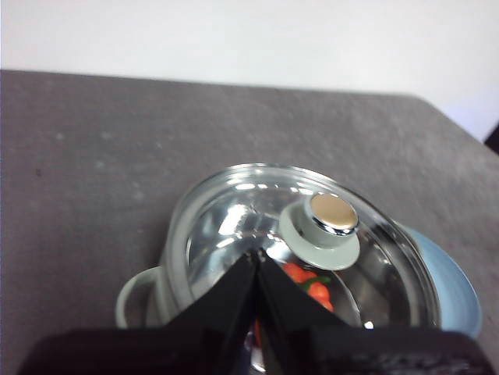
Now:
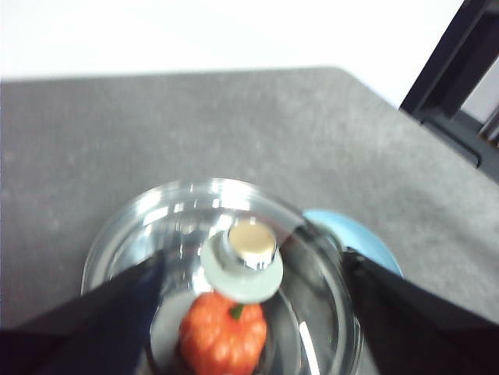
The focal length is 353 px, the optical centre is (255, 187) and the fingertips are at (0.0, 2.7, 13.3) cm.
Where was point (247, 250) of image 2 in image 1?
[328, 218]
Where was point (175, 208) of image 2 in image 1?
[258, 184]
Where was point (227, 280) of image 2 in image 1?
[304, 245]
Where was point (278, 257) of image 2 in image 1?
[356, 236]
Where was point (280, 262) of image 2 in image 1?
[356, 241]
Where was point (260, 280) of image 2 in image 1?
[336, 251]
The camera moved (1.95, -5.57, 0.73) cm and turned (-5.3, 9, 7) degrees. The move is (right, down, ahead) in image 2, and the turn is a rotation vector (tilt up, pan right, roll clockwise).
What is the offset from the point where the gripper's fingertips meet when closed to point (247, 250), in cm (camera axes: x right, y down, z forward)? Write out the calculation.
Match in image 1: (328, 218)
Lens distortion: small
Without the rotation = (328, 218) rotated by (5.3, -9, -7) degrees = (273, 179)
Disparity in y = 179 − 250 = -71 px
Pixels from centre = 179 − 187 = -8 px
Depth = (focal length × move down − pixels from centre × move ahead) ÷ disparity = (353 × (-5.57) − (-8) × 0.73) ÷ (-71) = (-1966.21 − (-5.84)) ÷ (-71) = -1960.37 ÷ (-71) = 27.6 cm
Right of the camera = (x − centre x) × depth ÷ focal length = (247 − 255) × 27.6 ÷ 353 = -0.6 cm
Down from the camera = (y − centre y) × depth ÷ focal length = (250 − 187) × 27.6 ÷ 353 = 4.9 cm
From the fingertips = (right, down, depth) − fingertips = (-0.6, 4.9, 27.6) − (0.0, 2.7, 13.3) = (-0.6, 2.2, 14.3) cm
Between the fingers? no
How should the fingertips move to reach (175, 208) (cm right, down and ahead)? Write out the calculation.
Match in image 1: (258, 184)
Lens distortion: small
Without the rotation = (258, 184) rotated by (5.3, -9, -7) degrees = (200, 154)
Disparity in y = 154 − 208 = -54 px
Pixels from centre = 154 − 187 = -33 px
Depth = (focal length × move down − pixels from centre × move ahead) ÷ disparity = (353 × (-5.57) − (-33) × 0.73) ÷ (-54) = (-1966.21 − (-24.09)) ÷ (-54) = -1942.12 ÷ (-54) = 36.0 cm
Right of the camera = (x − centre x) × depth ÷ focal length = (175 − 255) × 36.0 ÷ 353 = -8.2 cm
Down from the camera = (y − centre y) × depth ÷ focal length = (208 − 187) × 36.0 ÷ 353 = 2.1 cm
From the fingertips = (right, down, depth) − fingertips = (-8.2, 2.1, 36.0) − (0.0, 2.7, 13.3) = (-8.2, -0.6, 22.7) cm
Between the fingers? no
